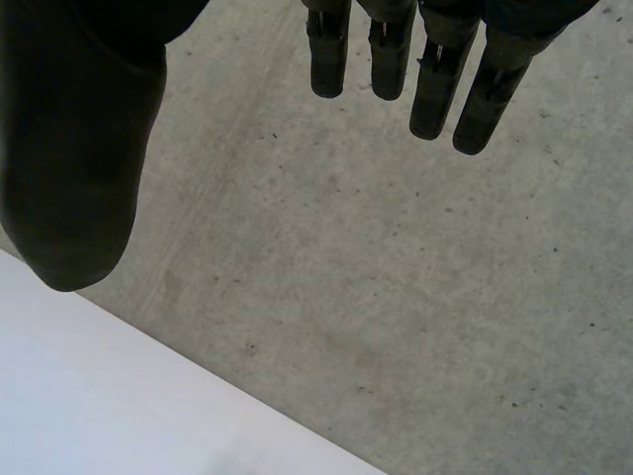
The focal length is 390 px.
Operator: distance camera the point at 244,205
Measure in inches. Just the number.
Robot: 27.1
Operator: Quick sanity check: the point at 575,229 more than 50 in out from the camera?
Robot: No
Operator: How far does the point at 363,211 lie from the point of view of this shot, in inches? Just the number.
Robot: 26.1
Operator: What's the z-distance of the point at 594,256 from the camera, in inches? Just the number.
Robot: 24.4
Operator: In this picture, how far from the camera is the point at 472,325, in inches? Just the number.
Robot: 25.4
Operator: Could you estimate how far the point at 469,416 is from the camera, in inches? Just the number.
Robot: 25.5
Operator: What's the range from the camera to the point at 438,149, in inches? Just the number.
Robot: 25.5
Operator: what's the real distance the point at 472,325 to the point at 363,211
Measure in inches. Just the number.
Robot: 10.3
